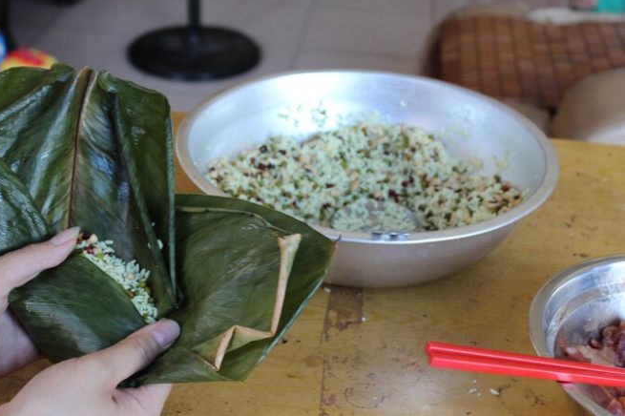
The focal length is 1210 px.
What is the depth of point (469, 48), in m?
1.997
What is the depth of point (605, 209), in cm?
128.6
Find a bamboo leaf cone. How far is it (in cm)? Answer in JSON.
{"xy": [132, 207], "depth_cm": 109.2}
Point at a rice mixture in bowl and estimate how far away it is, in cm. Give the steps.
Location: (366, 181)
Opposite edges: (209, 167), (521, 196)
Span in pixels = √((521 - 209)² + (196 - 167)²) = 313 px
Physical span ≈ 32.2 cm
Depth = focal length × physical span / span in pixels = 1210 × 32.2 / 313 = 124.5 cm
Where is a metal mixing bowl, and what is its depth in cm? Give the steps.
Location: (394, 105)
Opposite edges: (191, 114), (546, 197)
Span in pixels = √((546 - 191)² + (197 - 114)²) = 365 px
Physical span ≈ 38.6 cm
Depth = focal length × physical span / span in pixels = 1210 × 38.6 / 365 = 128.0 cm
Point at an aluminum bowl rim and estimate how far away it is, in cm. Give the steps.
Location: (410, 238)
Opposite edges: (178, 129), (553, 186)
Span in pixels = √((553 - 178)² + (186 - 129)²) = 379 px
Physical span ≈ 35.0 cm
Depth = focal length × physical span / span in pixels = 1210 × 35.0 / 379 = 111.7 cm
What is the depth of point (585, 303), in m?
1.067
